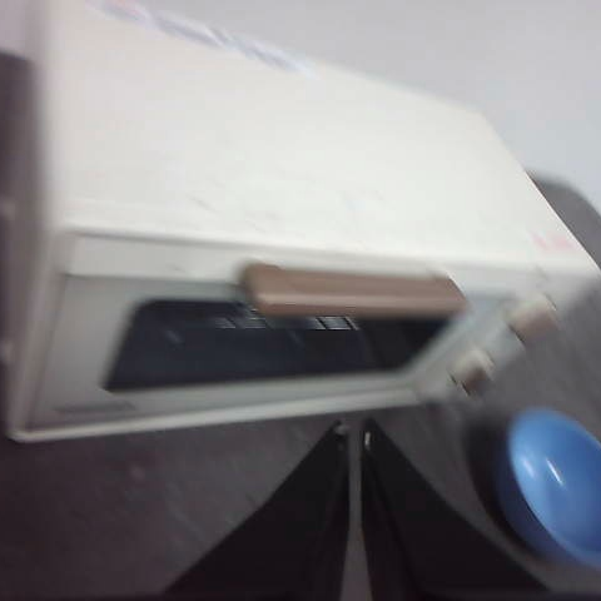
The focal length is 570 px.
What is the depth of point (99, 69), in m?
0.29
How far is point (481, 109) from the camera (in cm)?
88.2
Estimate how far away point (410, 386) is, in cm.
47.7
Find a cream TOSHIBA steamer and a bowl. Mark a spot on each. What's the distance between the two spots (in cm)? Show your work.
Cream TOSHIBA steamer: pixel (254, 232), depth ≈ 26.5 cm
Bowl: pixel (566, 500), depth ≈ 53.1 cm
Gap across the image ≈ 32.6 cm
Depth gap = 53.1 − 26.5 = 26.6 cm
Straight-line distance = √(gap across the image² + depth gap²) = √(32.6² + 26.6²) = 42.1 cm
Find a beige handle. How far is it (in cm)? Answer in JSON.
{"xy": [279, 291], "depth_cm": 26.7}
